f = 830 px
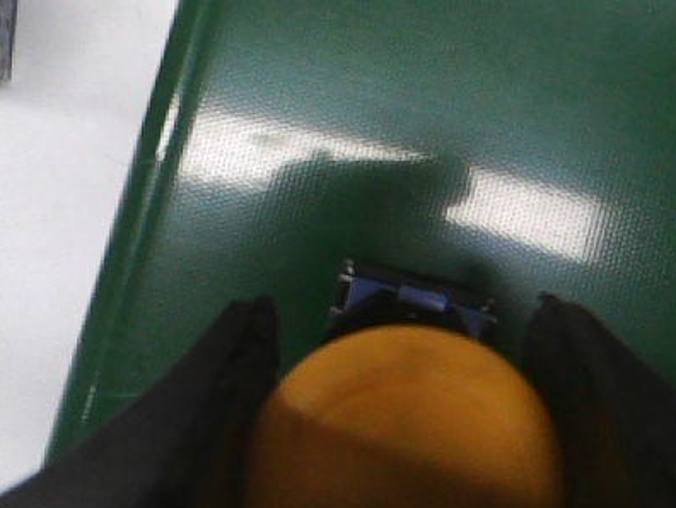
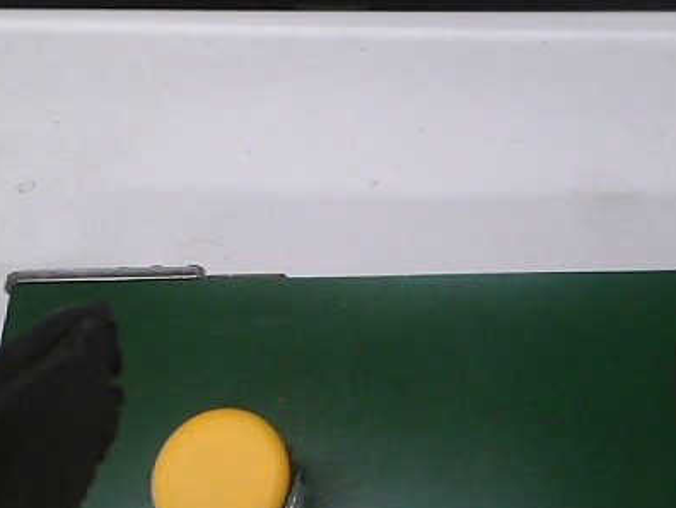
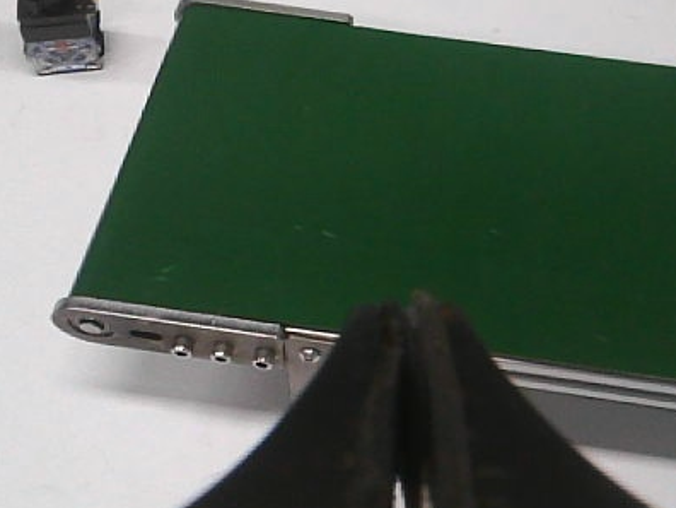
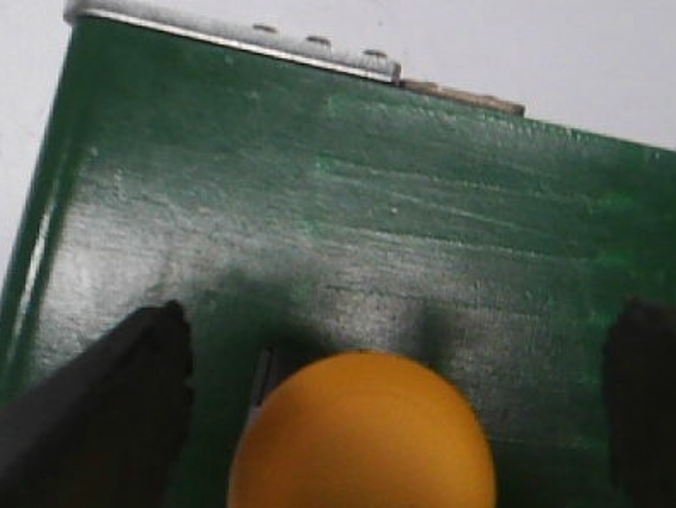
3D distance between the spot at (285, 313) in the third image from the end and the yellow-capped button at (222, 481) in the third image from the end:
9.1 cm
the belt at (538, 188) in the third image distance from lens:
32.8 cm
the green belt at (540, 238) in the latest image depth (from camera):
20.5 cm
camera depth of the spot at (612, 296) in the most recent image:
20.5 cm
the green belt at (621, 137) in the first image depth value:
16.5 cm
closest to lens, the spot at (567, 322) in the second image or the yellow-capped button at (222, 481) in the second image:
The yellow-capped button at (222, 481) in the second image
